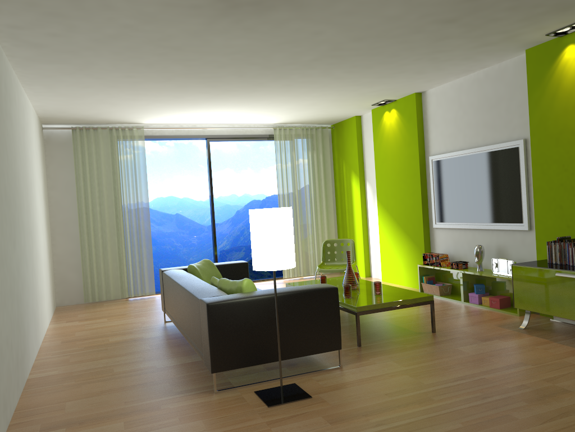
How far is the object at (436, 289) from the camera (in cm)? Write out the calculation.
Opposite edges: (422, 289), (451, 289)
True size ≈ 36.6 cm
Size in pixels = 451 - 422 = 29 px
Focal length ≈ 500 px
Distance from the camera = focal length × true size / size in pixels = 500 × 36.6 / 29 = 631.0 cm
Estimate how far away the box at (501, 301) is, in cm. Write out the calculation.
Opposite edges: (489, 302), (510, 302)
True size ≈ 22.8 cm
Size in pixels = 510 - 489 = 21 px
Distance from the camera = focal length × true size / size in pixels = 500 × 22.8 / 21 = 542.9 cm
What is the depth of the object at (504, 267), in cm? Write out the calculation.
Opposite edges: (491, 259), (514, 262)
True size ≈ 25.0 cm
Size in pixels = √((514 - 491)² + (262 - 259)²) = 23 px
Distance from the camera = focal length × true size / size in pixels = 500 × 25.0 / 23 = 543.5 cm
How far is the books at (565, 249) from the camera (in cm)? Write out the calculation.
Opposite edges: (564, 236), (564, 264)
True size ≈ 24.7 cm
Size in pixels = 264 - 236 = 28 px
Distance from the camera = focal length × true size / size in pixels = 500 × 24.7 / 28 = 441.1 cm
